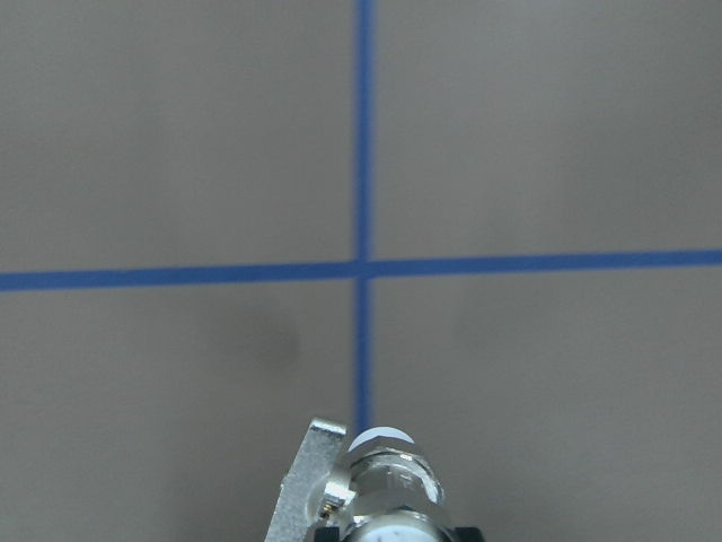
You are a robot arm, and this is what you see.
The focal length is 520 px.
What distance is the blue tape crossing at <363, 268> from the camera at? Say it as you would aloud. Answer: thirty-one centimetres
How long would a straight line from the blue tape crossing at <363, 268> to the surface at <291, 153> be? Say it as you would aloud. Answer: eight centimetres
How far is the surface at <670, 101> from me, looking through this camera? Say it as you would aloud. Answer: thirty-three centimetres
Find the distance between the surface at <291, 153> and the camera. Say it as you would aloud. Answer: thirty-one centimetres
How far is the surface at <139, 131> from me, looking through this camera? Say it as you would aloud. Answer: thirty centimetres
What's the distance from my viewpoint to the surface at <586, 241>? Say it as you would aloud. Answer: thirty-three centimetres
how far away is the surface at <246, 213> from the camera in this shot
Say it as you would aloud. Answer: thirty-one centimetres
